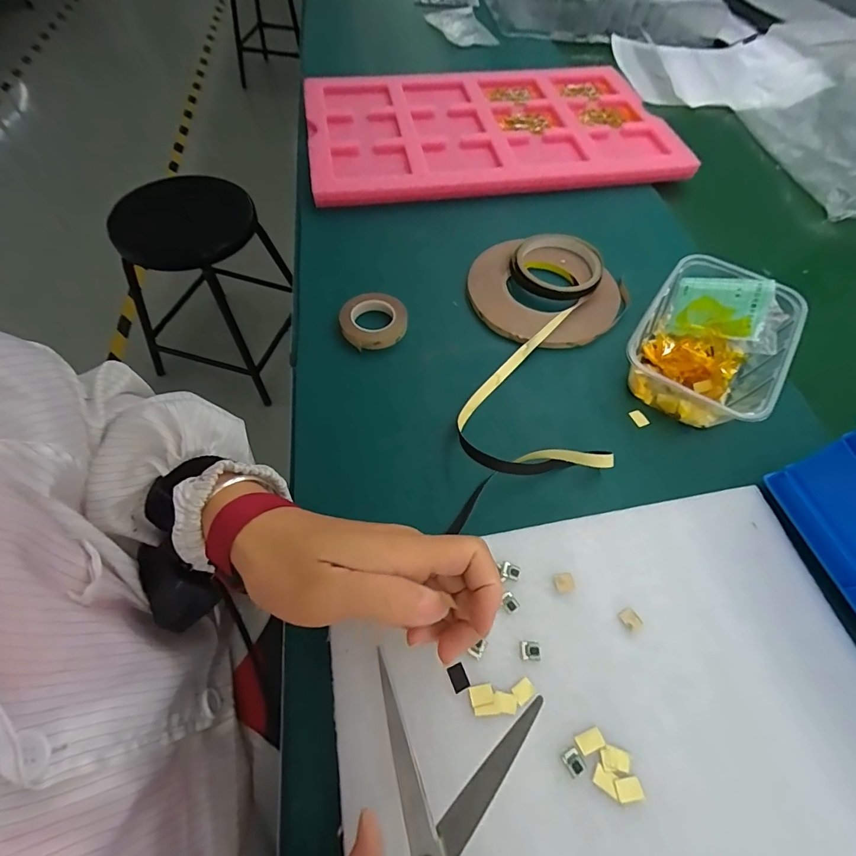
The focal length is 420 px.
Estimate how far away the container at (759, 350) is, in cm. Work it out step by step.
Opposite edges: (747, 270), (682, 423)
Actual size ≈ 15.0 cm
Apparent size = √((747 − 682)² + (423 − 270)²) = 166 px
Depth = focal length × actual size / apparent size = 420 × 15.0 / 166 = 38.0 cm
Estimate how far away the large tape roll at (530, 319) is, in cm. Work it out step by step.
Opposite edges: (467, 291), (622, 291)
Actual size ≈ 16.1 cm
Apparent size = 622 − 467 = 155 px
Depth = focal length × actual size / apparent size = 420 × 16.1 / 155 = 43.6 cm
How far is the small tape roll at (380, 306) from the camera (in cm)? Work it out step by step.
Opposite edges: (338, 321), (407, 321)
Actual size ≈ 6.8 cm
Apparent size = 407 − 338 = 69 px
Depth = focal length × actual size / apparent size = 420 × 6.8 / 69 = 41.4 cm
